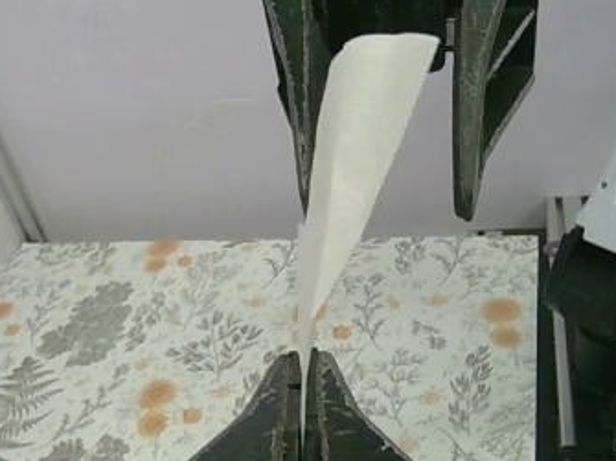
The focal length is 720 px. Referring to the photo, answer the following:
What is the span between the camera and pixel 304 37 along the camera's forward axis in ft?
0.696

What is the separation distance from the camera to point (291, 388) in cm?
12.1

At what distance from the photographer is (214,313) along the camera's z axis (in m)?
0.809

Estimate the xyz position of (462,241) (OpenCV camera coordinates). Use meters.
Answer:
(0.179, 0.014, 0.836)

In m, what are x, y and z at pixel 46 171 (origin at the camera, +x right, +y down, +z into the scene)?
(-0.364, -0.081, 1.011)

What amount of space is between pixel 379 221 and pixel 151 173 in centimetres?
31.1

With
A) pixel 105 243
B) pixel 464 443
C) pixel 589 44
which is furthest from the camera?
pixel 105 243

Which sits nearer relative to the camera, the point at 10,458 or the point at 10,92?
the point at 10,458

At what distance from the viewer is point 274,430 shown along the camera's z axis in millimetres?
100

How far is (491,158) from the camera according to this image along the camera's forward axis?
2.852ft

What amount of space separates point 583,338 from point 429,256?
0.876 ft

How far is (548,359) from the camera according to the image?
65.6 centimetres

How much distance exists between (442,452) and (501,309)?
192 millimetres

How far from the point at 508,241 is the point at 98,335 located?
478 millimetres

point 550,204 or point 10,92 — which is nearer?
point 550,204

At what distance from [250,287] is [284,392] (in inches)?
28.51

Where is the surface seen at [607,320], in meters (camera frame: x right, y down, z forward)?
(0.221, 0.067, 0.525)

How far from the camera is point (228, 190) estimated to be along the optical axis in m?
0.960

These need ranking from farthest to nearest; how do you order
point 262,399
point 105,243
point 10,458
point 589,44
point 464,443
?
1. point 105,243
2. point 589,44
3. point 10,458
4. point 464,443
5. point 262,399

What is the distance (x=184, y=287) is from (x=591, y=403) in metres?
0.478

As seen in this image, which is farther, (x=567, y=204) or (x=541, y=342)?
(x=567, y=204)

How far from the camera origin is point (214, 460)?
0.090 m

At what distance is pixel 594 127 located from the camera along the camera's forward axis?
822mm
